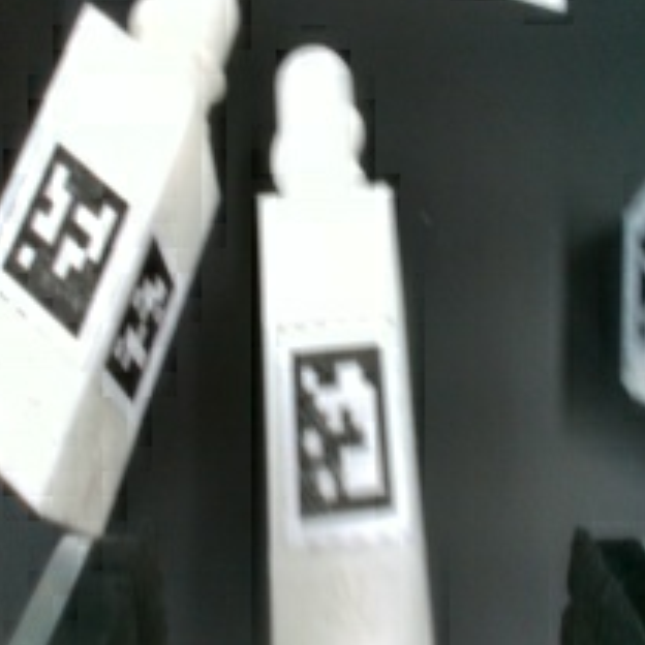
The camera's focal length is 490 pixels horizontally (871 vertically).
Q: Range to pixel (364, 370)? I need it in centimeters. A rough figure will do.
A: 10cm.
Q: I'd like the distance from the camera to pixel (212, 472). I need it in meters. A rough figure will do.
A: 0.13m.
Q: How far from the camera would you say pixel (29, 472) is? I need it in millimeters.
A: 97mm.
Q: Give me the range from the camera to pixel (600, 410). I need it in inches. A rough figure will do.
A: 5in.
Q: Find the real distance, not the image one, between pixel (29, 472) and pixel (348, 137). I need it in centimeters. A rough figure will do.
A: 8cm.
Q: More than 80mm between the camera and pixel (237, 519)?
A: Yes.
